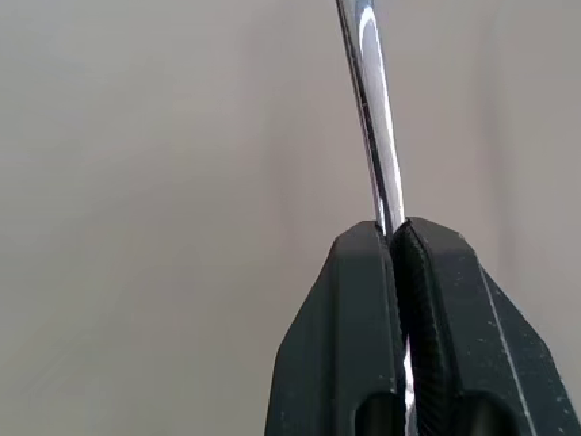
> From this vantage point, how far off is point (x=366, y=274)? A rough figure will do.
0.07m
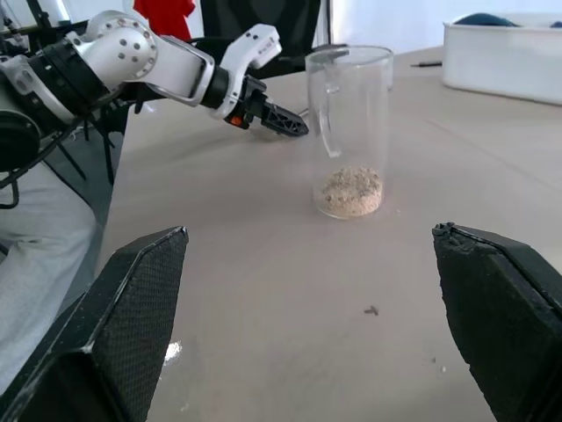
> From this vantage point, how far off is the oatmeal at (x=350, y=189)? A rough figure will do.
0.28m
